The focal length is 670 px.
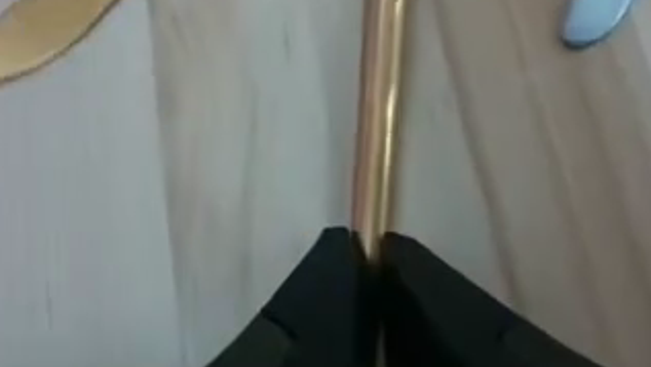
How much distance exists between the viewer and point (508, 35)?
92 mm

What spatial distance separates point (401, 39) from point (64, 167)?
0.051 metres

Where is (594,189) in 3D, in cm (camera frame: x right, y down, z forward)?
(3.4, 0.1, 8.5)

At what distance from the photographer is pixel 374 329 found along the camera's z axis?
8.8 centimetres

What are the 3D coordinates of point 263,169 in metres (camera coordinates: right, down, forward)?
(-0.009, -0.002, 0.092)

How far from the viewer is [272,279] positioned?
0.294ft

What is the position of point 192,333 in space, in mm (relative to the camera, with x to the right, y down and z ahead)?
(-18, 20, 89)

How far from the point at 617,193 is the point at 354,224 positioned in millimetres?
34

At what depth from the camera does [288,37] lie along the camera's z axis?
3.74 inches

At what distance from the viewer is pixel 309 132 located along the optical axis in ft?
0.304

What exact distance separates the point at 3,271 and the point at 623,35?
91mm

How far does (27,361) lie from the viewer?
0.090 m

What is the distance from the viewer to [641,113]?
0.087 metres

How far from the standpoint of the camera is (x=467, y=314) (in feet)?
0.247

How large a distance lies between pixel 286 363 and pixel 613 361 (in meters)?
0.043

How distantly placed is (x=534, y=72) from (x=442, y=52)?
1.3 cm

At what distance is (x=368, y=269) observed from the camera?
0.290 ft
